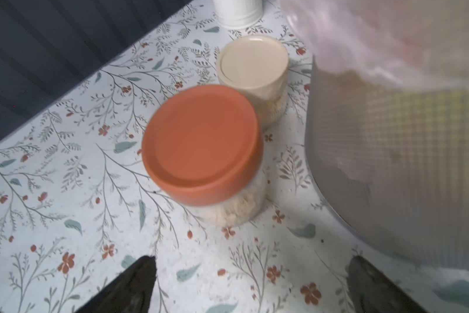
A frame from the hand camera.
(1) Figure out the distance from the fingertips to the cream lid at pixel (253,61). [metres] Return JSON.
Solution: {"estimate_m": 0.183}
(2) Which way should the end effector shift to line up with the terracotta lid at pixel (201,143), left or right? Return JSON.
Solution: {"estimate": "left"}
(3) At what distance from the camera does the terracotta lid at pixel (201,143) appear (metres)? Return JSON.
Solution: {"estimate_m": 0.123}
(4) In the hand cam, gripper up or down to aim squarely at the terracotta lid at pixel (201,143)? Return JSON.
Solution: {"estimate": "up"}
